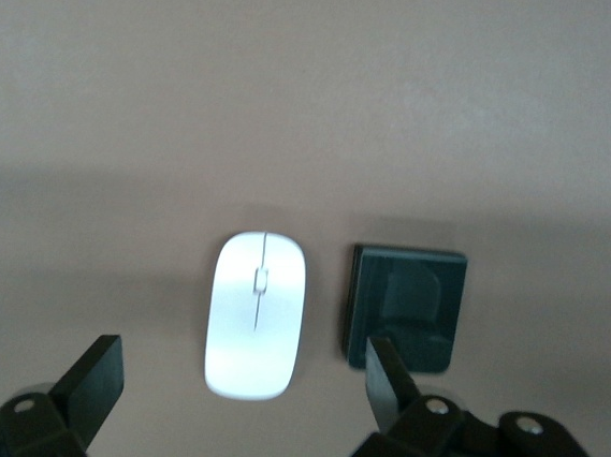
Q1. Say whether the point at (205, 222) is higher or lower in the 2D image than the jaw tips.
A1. In the 2D image, the point at (205, 222) appears higher than the jaw tips.

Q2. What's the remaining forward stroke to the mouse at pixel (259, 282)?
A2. Only counting the approach direction, the mouse is forward of the fingertip plane by 8.7 centimetres.

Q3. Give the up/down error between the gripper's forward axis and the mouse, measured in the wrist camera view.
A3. In the eye-in-hand camera, the up/down gap between the gripper's aim and the mouse is 0.8 centimetres up.

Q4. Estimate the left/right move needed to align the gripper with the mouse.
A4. Measured left/right from the fingertips, the mouse sits 0.3 centimetres right.

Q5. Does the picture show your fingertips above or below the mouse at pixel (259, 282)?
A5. The fingertips appear below the mouse at pixel (259, 282) in the picture.

